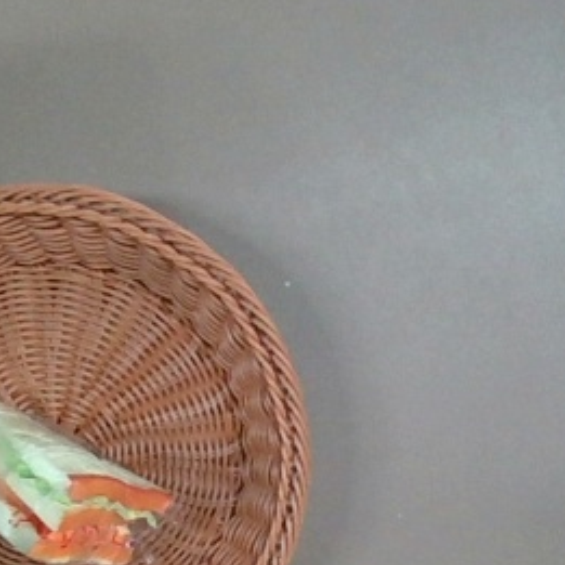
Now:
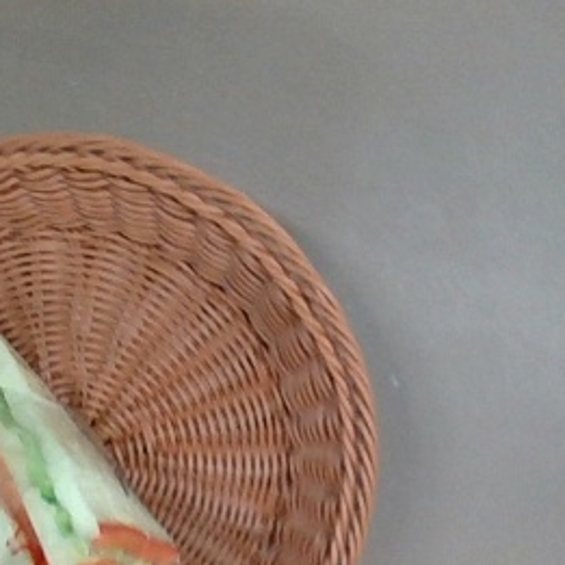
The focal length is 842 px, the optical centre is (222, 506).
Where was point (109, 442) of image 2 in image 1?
[78, 430]
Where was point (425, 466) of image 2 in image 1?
[344, 341]
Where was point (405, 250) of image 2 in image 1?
[246, 174]
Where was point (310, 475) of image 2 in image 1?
[246, 387]
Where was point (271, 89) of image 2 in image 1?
[84, 101]
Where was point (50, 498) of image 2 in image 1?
[28, 475]
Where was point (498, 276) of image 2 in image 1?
[330, 160]
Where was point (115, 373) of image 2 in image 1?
[59, 372]
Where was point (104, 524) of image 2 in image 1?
[74, 476]
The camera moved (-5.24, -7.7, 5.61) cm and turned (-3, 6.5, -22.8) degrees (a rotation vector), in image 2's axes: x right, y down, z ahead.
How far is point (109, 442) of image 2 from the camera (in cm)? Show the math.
Same point in image 1: (78, 430)
Lens distortion: small
Corrected for the turn = (78, 430) rotated by (3, -6.5, 22.8) degrees = (30, 313)
Shift in y = 313 - 442 = -129 px
Pixels from centre = 313 - 506 = -193 px
Depth = (focal length * move down - pixels from centre * move ahead) / shift = (842 * (-7.7) - (-193) * 5.61) / (-129) = (-6483.4 - (-1082.73)) / (-129) = -5400.67 / (-129) = 41.9 cm
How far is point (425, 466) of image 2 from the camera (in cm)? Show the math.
Same point in image 1: (344, 341)
Lens distortion: small
Corrected for the turn = (344, 341) rotated by (3, -6.5, 22.8) degrees = (313, 340)
Shift in y = 340 - 466 = -126 px
Pixels from centre = 340 - 506 = -166 px
Depth = (focal length * move down - pixels from centre * move ahead) / shift = (842 * (-7.7) - (-166) * 5.61) / (-126) = (-6483.4 - (-931.26)) / (-126) = -5552.14 / (-126) = 44.1 cm
